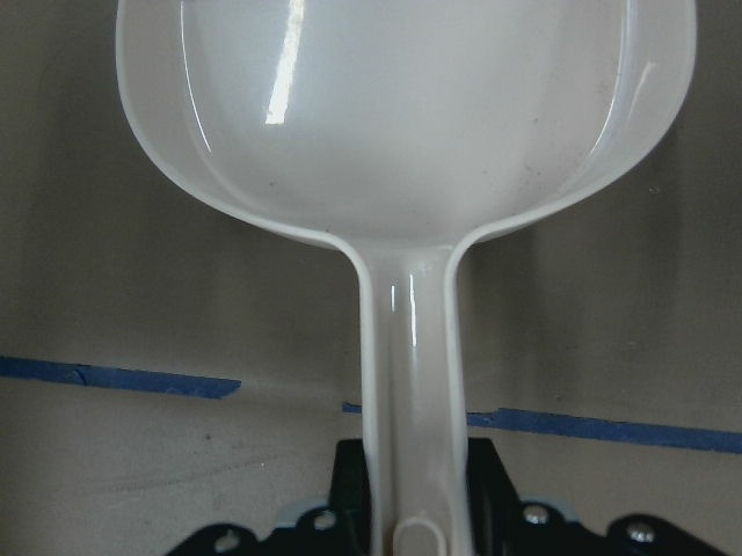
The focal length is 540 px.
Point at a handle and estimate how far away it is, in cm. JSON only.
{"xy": [410, 353], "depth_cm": 17.0}
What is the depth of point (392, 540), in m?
0.15
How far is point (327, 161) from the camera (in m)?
0.26
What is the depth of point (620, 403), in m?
0.26
